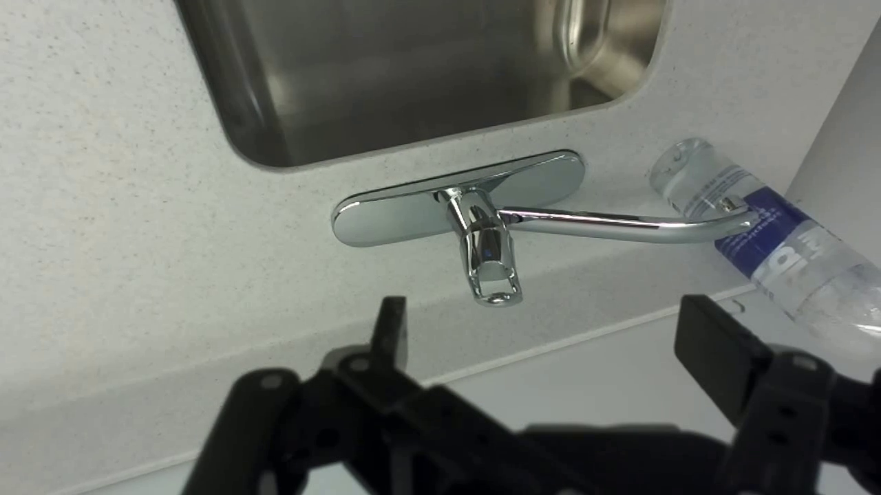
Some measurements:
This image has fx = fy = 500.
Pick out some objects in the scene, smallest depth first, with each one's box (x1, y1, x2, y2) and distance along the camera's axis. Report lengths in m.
clear plastic bottle: [650, 138, 881, 357]; 0.437 m
chrome faucet: [332, 151, 758, 307]; 0.462 m
stainless steel sink: [178, 0, 666, 166]; 0.522 m

